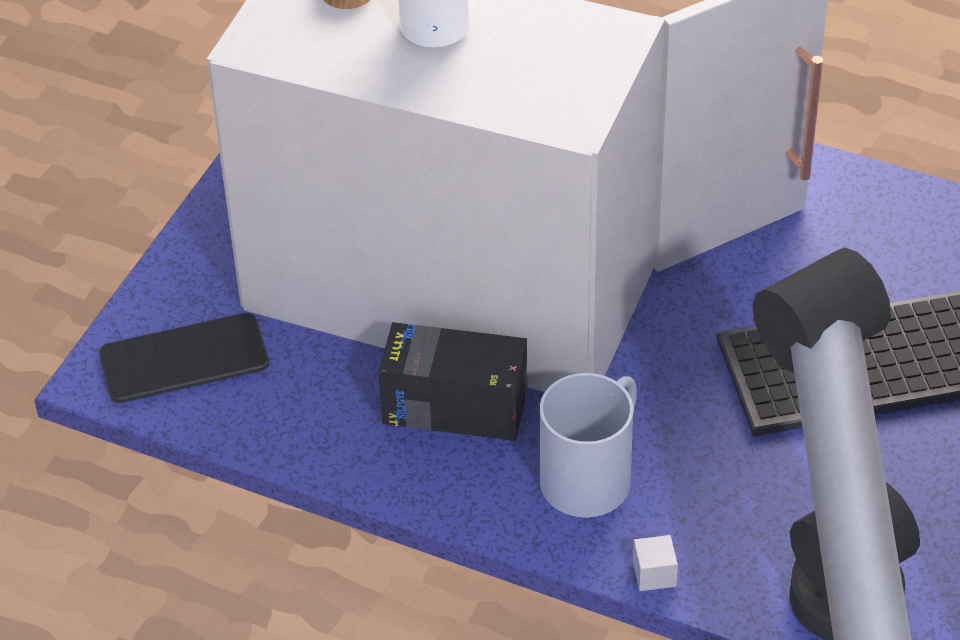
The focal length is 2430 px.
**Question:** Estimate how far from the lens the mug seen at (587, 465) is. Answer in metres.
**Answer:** 2.2 metres.

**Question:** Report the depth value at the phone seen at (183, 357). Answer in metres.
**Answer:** 2.4 metres.

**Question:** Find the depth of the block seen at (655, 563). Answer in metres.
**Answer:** 2.2 metres.

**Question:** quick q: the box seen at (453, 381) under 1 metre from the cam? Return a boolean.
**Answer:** False

